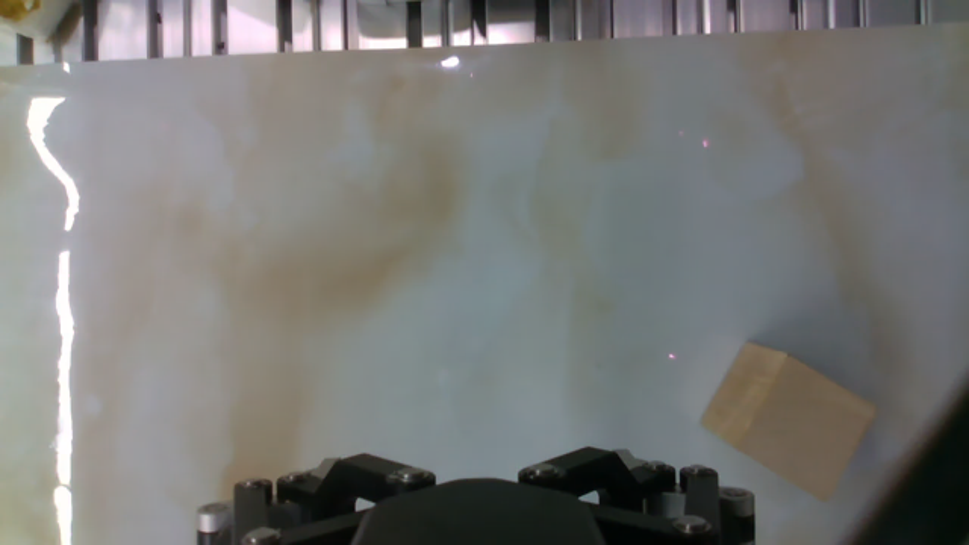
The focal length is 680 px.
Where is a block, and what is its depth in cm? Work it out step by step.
Position in the image: (782, 414)
Opposite edges: (762, 463), (815, 373)
Apparent size = sqrt((815 - 762)^2 + (463 - 373)^2) = 104 px
Physical size ≈ 5.5 cm
Depth = focal length * physical size / apparent size = 680 * 5.5 / 104 = 36.0 cm
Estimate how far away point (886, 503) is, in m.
0.427
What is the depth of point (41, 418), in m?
0.417
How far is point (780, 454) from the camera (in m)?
0.364
